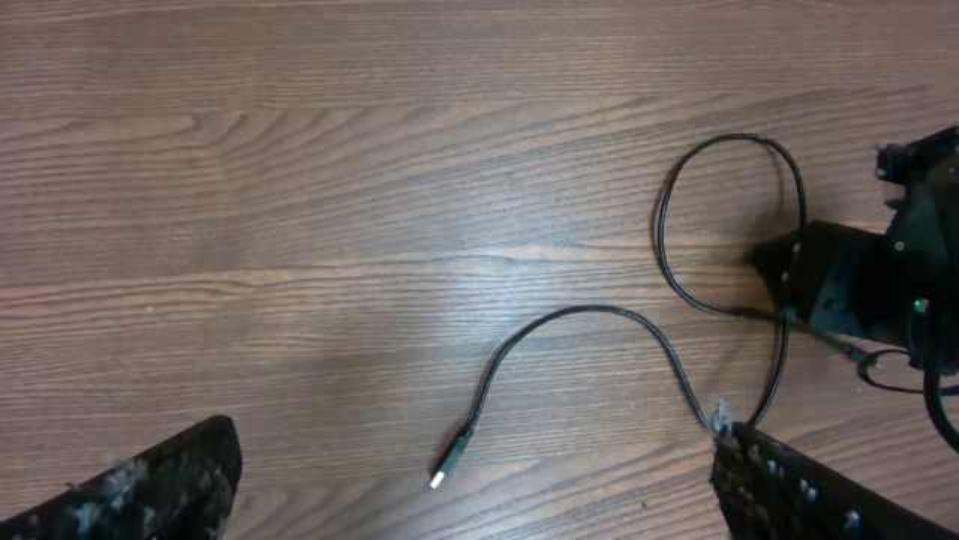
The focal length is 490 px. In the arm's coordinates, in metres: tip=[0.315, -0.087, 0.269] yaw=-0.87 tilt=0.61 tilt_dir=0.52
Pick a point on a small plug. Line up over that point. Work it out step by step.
Small plug: pixel (457, 444)
Going straight down, the gripper lands at: (433, 367)
Gap right in the picture ~ 0.018 m
Gap up in the picture ~ -0.056 m
Picture right, in the arm's axes = (cos(yaw), sin(yaw)) = (cos(-0.87), sin(-0.87)) = (0.645, -0.764)
Picture up, in the arm's axes = (-sin(yaw), cos(yaw)) = (0.764, 0.645)
Move = gap right * picture right + gap up * picture up = 0.018 * (0.645, -0.764) + (-0.056) * (0.764, 0.645) = (-0.031, -0.050) m
Target = tip + move = (0.315, -0.087) + (-0.031, -0.050) = (0.284, -0.137) m
Distance to move = sqrt((-0.031)**2 + (-0.050)**2) = 0.059 m
Lined up before moving (within 0.02 m)? 0.059 >= 0.02, so no
